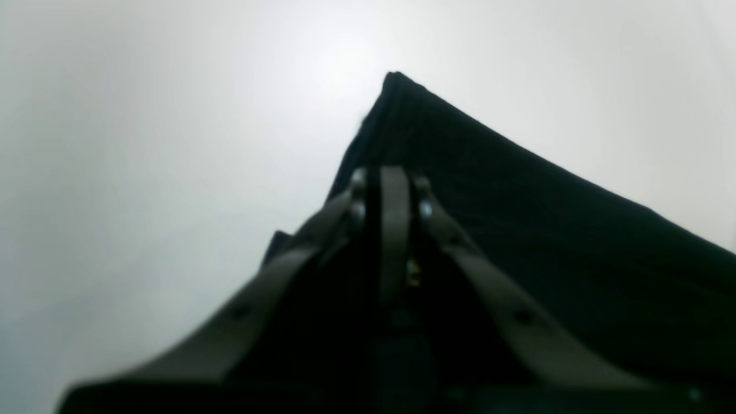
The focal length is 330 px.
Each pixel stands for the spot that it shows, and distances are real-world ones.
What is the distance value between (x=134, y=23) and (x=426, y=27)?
0.13 meters

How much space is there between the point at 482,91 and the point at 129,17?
0.17 m

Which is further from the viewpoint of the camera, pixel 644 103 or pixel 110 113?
pixel 644 103

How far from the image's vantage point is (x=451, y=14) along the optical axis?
0.17m

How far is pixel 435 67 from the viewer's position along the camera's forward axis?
0.560ft

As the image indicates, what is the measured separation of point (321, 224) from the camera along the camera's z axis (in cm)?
9.4

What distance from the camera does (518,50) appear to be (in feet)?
0.59

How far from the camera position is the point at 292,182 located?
15.3 centimetres

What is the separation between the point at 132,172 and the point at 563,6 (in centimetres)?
24.2

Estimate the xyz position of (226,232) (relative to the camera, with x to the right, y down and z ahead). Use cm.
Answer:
(-6.2, 1.1, 14.7)

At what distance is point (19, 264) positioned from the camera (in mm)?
131

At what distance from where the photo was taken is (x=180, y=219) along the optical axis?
14.3 centimetres

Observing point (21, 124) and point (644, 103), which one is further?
point (644, 103)

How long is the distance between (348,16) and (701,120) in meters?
0.24

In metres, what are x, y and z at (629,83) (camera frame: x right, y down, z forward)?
(0.163, -0.077, 0.197)

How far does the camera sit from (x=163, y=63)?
0.475 feet

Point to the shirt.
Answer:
(533, 231)

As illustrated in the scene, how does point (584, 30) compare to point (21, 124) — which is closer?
point (21, 124)
